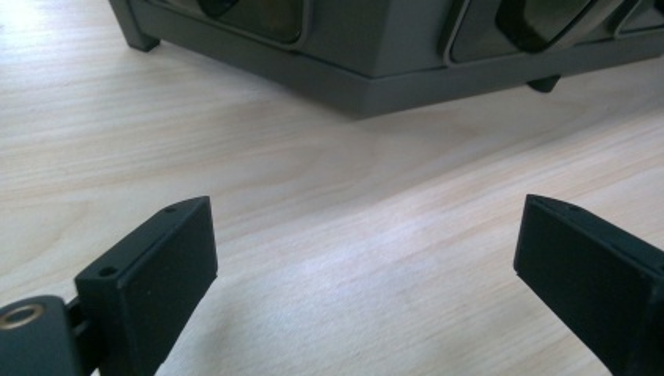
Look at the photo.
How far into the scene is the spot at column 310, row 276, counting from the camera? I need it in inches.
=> 5.0 in.
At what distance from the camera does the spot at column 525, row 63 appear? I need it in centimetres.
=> 17.1 cm.
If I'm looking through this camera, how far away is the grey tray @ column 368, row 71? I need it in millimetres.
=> 131 mm.
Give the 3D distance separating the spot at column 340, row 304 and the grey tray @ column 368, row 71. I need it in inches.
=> 3.5 in.
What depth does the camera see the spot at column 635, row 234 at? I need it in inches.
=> 6.3 in.
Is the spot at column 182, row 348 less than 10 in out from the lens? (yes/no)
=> Yes.
